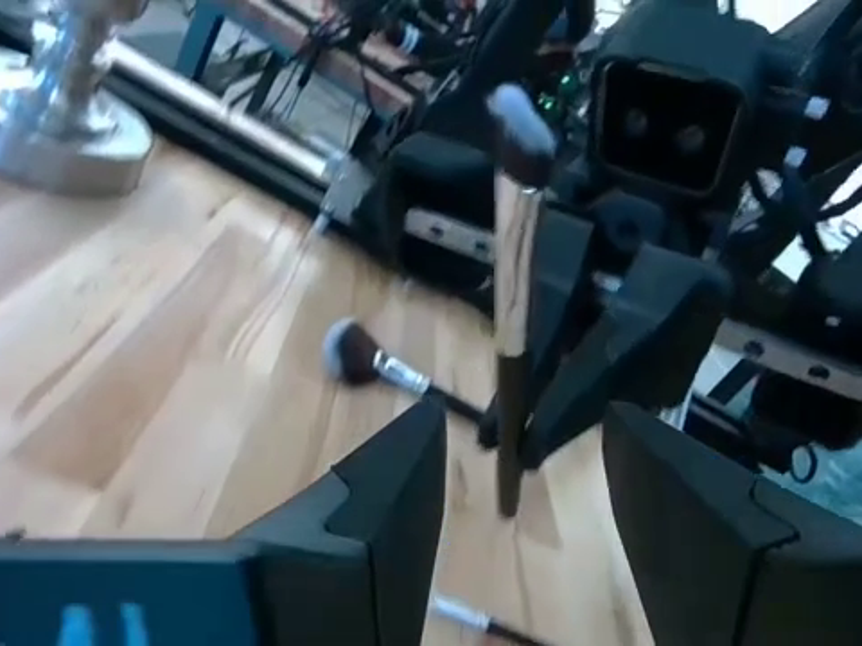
distance camera the fluffy-headed brush at <363, 356>
Round it. Answer in a sentence.
The depth is 42cm.
How far laterally do the gripper fingers have to travel to be aligned with the fluffy-headed brush at <363, 356>? Round it. Tell me briefly.
10cm to the left, roughly.
